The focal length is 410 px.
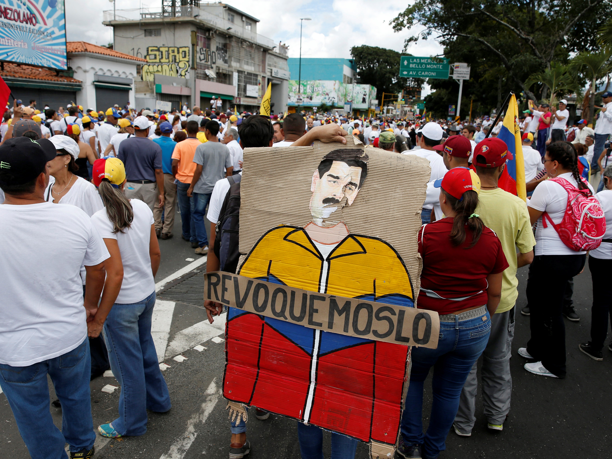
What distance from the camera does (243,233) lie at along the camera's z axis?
210 cm

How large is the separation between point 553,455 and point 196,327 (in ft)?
10.8

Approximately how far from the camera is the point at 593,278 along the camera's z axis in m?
4.05

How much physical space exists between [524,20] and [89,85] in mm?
27365

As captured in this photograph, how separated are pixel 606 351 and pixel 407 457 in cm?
295

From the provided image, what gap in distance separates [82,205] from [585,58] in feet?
60.0

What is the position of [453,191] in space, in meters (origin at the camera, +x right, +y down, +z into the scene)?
(0.81, -0.21, 2.30)

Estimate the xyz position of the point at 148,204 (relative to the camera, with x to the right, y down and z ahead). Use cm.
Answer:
(-261, -41, 679)

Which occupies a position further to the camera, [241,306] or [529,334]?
[529,334]

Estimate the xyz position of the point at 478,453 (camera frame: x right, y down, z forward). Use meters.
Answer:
(1.19, 1.54, 2.88)

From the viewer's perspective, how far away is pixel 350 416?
1.94 m

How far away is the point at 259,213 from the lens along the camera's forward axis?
2059mm

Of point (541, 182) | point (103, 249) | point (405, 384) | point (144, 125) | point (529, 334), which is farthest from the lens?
point (144, 125)

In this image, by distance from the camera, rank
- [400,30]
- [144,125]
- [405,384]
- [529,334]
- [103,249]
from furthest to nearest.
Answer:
[400,30]
[144,125]
[529,334]
[103,249]
[405,384]

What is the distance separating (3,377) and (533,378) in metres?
4.05

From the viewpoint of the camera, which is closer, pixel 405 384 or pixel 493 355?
pixel 405 384

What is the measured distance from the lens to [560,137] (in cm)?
845

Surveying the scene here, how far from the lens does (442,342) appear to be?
234 centimetres

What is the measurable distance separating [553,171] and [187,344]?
372 centimetres

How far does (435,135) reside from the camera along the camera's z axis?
483cm

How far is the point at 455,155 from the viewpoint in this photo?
140 inches

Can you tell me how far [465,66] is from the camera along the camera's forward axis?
21.8 m

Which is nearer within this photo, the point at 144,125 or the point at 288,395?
the point at 288,395
